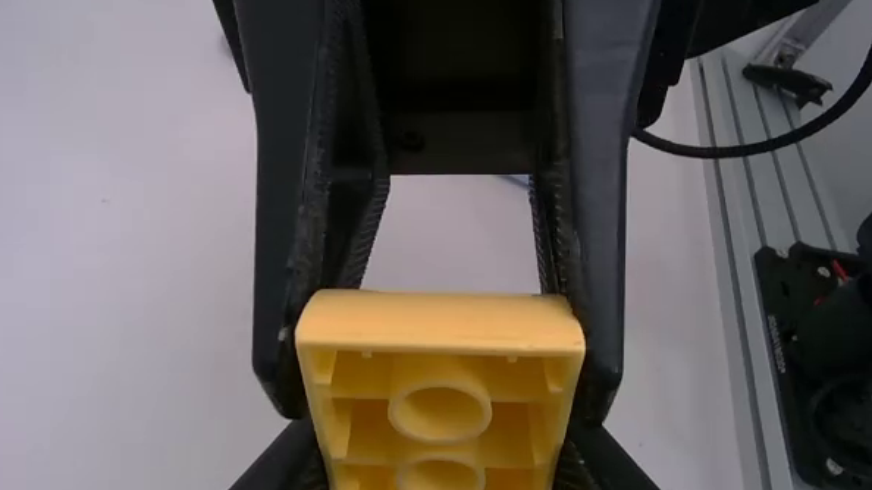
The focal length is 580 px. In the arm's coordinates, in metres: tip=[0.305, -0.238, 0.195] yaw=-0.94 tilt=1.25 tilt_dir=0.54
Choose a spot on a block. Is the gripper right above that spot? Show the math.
Block: pixel (441, 420)
Spot straight below the gripper: (441, 421)
Offset right in the image ≈ -0.005 m
Offset up in the image ≈ -0.008 m
Image right, in the arm's axes = (cos(yaw), sin(yaw)) = (cos(-0.94), sin(-0.94)) = (0.590, -0.808)
Image up, in the arm's axes = (-sin(yaw), cos(yaw)) = (0.808, 0.590)
Move = offset right × image right + offset up × image up = -0.005 × (0.590, -0.808) + (-0.008) × (0.808, 0.590) = (-0.009, -0.001) m
Target = tip + move = (0.305, -0.238) + (-0.009, -0.001) = (0.296, -0.239) m
Distance to move = √((-0.009)² + (-0.001)²) = 0.009 m
Lined up (within 0.02 m)? 0.009 < 0.02, so yes
